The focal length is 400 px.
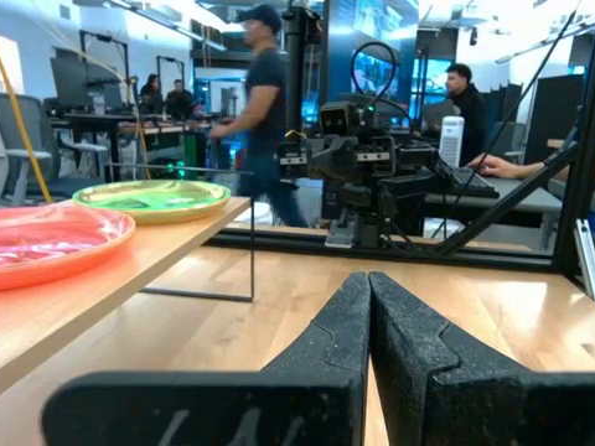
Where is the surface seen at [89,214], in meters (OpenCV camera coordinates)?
(-0.177, -0.007, 0.361)

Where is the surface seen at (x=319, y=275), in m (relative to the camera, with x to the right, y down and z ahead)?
(0.037, 0.087, 0.667)

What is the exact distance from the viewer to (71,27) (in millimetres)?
4718

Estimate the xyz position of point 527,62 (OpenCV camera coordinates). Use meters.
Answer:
(2.659, -1.859, 4.412)

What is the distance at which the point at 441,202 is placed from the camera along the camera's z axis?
3.345 ft

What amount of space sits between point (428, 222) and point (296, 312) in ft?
2.105

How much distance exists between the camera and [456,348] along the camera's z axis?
2.46 inches

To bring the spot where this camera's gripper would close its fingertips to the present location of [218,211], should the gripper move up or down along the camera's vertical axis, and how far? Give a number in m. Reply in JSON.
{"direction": "up", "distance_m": 0.033}

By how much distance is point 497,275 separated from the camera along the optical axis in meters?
0.679

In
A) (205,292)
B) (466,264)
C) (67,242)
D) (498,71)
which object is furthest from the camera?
(498,71)

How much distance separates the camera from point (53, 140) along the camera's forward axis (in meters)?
2.779

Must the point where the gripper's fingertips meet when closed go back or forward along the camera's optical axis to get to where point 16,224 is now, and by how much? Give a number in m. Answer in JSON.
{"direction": "forward", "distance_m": 0.239}

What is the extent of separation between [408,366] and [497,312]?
555mm

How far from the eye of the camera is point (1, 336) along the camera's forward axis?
0.675 feet

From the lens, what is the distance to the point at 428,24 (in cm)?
451.2

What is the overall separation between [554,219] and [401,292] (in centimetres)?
105.0

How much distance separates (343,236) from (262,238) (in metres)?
0.162

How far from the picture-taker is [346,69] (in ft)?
3.486

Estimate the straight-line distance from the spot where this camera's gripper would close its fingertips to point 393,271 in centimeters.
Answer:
60.5

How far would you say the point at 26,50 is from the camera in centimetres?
458.6

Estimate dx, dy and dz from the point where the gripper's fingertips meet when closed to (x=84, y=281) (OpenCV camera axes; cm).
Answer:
(-15.4, 1.7, 15.8)

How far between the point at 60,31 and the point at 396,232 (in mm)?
5247

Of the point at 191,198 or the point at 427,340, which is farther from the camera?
the point at 191,198

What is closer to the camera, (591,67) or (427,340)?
(427,340)

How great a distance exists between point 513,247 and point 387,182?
316 millimetres

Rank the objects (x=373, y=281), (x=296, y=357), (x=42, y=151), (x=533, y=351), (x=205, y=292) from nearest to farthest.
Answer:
(x=296, y=357), (x=373, y=281), (x=533, y=351), (x=205, y=292), (x=42, y=151)

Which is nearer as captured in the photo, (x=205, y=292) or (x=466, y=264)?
(x=205, y=292)
